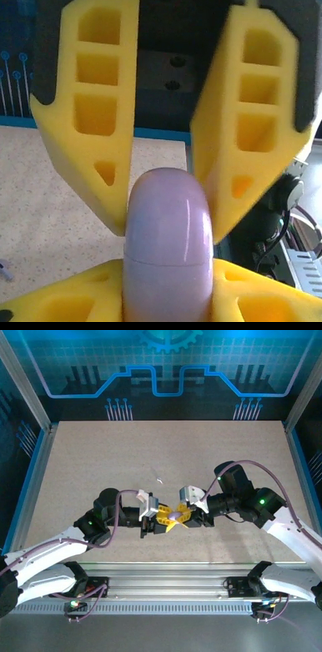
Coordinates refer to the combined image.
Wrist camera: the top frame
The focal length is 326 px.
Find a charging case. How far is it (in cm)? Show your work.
Position in the image: (169, 234)
Edge pixels: (124, 261), (212, 263)
Size in pixels = sqrt((212 - 124)**2 + (263 - 261)**2) = 88 px
True size ~ 1.9 cm
Distance = focal length * true size / size in pixels = 326 * 1.9 / 88 = 7.0 cm
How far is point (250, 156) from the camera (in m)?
0.083
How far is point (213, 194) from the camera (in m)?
0.085
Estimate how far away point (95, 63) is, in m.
0.084
